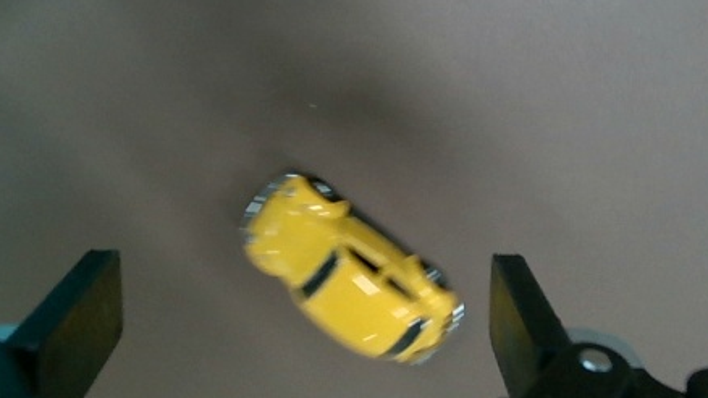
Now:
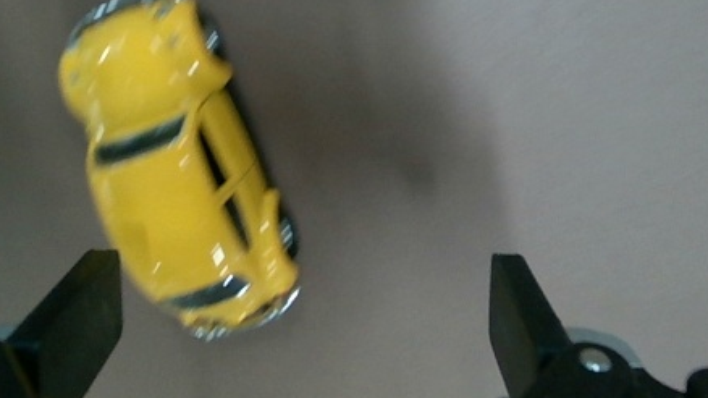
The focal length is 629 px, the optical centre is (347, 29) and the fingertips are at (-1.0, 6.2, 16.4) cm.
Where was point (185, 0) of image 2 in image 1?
[297, 178]
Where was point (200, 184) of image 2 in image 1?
[366, 278]
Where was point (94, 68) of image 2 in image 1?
[271, 243]
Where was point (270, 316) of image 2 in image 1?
[452, 330]
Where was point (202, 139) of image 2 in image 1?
[353, 251]
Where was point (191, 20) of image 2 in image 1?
[307, 186]
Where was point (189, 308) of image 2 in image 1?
[401, 350]
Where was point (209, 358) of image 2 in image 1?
[431, 374]
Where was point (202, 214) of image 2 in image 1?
[379, 293]
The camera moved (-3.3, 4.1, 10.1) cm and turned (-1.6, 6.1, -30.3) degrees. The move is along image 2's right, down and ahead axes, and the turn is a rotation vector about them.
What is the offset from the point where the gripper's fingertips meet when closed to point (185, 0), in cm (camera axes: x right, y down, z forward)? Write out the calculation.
Match in image 1: (297, 178)
Lens distortion: small
Without the rotation = (297, 178) rotated by (1.6, -6.1, 30.3) degrees = (167, 100)
Parallax in y = 100 - 0 = 100 px
Pixels from centre = 100 - 29 = 71 px
Depth = (focal length · move down - pixels from centre · move ahead) / parallax = (629 · 4.1 - 71 · 10.1) / 100 = (2578.9 - 717.1) / 100 = 1861.8 / 100 = 18.6 cm
Right of the camera = (x - centre x) · depth / focal length = (185 - 347) · 18.6 / 629 = -4.8 cm
Down from the camera = (y - centre y) · depth / focal length = (0 - 29) · 18.6 / 629 = -0.9 cm
From the fingertips = (right, down, depth) - fingertips = (-4.8, -0.9, 18.6) - (-1.0, 6.2, 16.4) = (-3.8, -7.1, 2.2) cm
Is that point where the fingertips would close? no
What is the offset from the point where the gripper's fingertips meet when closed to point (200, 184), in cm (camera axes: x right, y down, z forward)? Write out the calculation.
Match in image 1: (366, 278)
Lens distortion: small
Without the rotation = (366, 278) rotated by (1.6, -6.1, 30.3) degrees = (178, 220)
Parallax in y = 220 - 184 = 36 px
Pixels from centre = 220 - 29 = 191 px
Depth = (focal length · move down - pixels from centre · move ahead) / parallax = (629 · 4.1 - 191 · 10.1) / 36 = (2578.9 - 1929.1) / 36 = 649.8 / 36 = 18.0 cm
Right of the camera = (x - centre x) · depth / focal length = (200 - 347) · 18.0 / 629 = -4.2 cm
Down from the camera = (y - centre y) · depth / focal length = (184 - 29) · 18.0 / 629 = 4.4 cm
From the fingertips = (right, down, depth) - fingertips = (-4.2, 4.4, 18.0) - (-1.0, 6.2, 16.4) = (-3.2, -1.8, 1.6) cm
Is that point where the fingertips would close? no
